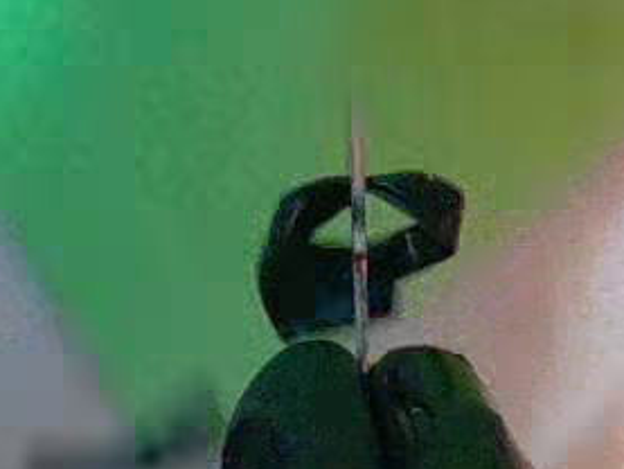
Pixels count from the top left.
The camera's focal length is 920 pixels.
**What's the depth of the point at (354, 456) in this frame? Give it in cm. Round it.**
7 centimeters

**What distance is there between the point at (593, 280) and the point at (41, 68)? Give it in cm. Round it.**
32 centimeters

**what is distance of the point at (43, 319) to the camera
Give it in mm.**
260 millimeters

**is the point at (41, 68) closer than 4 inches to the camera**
no

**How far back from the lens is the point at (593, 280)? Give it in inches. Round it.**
18 inches

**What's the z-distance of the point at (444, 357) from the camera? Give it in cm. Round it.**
9 centimeters

